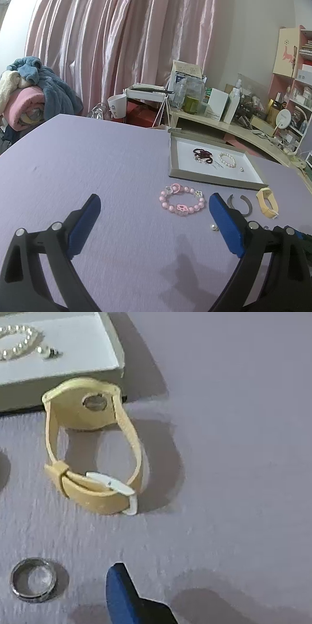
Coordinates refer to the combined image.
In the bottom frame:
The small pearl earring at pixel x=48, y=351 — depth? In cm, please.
30 cm from the camera.

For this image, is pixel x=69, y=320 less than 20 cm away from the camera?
no

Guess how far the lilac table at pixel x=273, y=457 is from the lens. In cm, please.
Somewhere near 22 cm.

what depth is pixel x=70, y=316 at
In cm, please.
Approximately 37 cm.

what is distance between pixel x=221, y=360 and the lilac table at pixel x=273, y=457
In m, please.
That's roughly 0.13 m.

